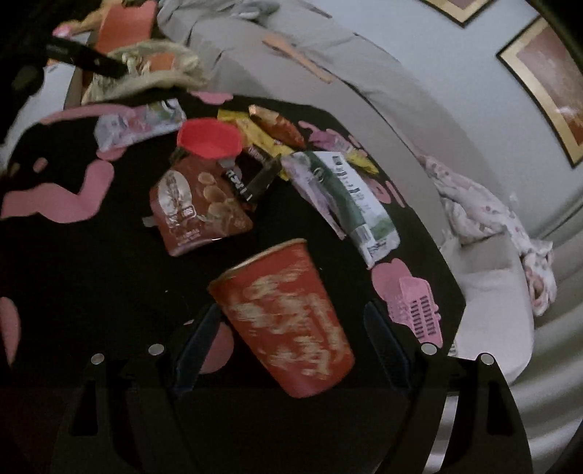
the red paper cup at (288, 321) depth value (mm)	111
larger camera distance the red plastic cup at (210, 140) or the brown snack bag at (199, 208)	red plastic cup
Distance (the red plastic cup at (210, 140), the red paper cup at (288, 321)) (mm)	178
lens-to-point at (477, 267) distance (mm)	409
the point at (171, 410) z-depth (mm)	42
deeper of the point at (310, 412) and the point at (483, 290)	point at (483, 290)
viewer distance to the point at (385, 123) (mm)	782
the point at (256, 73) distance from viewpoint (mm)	546
